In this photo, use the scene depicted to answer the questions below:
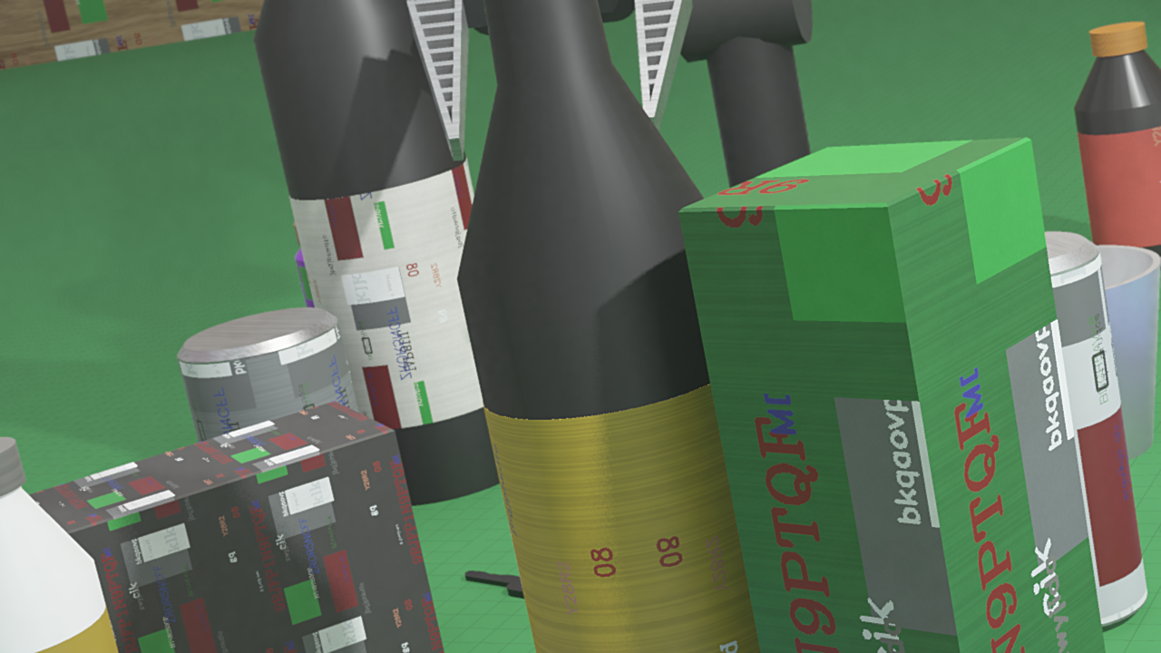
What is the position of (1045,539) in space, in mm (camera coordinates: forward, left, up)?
(531, -118, -54)

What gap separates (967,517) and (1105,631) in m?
0.240

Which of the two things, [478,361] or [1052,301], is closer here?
[1052,301]

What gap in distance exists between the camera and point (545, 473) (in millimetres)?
565

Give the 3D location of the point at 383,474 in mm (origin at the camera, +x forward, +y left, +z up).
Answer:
(774, 73, -55)

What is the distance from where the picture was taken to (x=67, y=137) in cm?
311.4

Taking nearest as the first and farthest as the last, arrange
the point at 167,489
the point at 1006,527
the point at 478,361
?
1. the point at 1006,527
2. the point at 478,361
3. the point at 167,489

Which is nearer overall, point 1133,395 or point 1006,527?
point 1006,527

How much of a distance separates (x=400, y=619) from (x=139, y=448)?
0.482 m

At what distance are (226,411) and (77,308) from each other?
83.1cm

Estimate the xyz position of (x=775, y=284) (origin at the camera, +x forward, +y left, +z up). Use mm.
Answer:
(507, -47, 10)

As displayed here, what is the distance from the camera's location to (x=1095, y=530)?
706mm

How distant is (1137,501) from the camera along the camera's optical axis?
0.833 metres

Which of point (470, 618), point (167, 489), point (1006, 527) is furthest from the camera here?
point (470, 618)

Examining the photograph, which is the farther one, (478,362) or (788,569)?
(478,362)

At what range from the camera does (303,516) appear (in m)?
0.762

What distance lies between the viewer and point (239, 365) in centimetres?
91.3

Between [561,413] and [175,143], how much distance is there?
227.2cm

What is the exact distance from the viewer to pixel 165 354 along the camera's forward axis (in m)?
1.469

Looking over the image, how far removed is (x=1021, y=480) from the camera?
522mm

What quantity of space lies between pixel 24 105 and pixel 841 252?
355.2 centimetres

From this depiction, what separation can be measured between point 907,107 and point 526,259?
1.377m

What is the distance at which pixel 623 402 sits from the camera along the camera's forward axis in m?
0.553
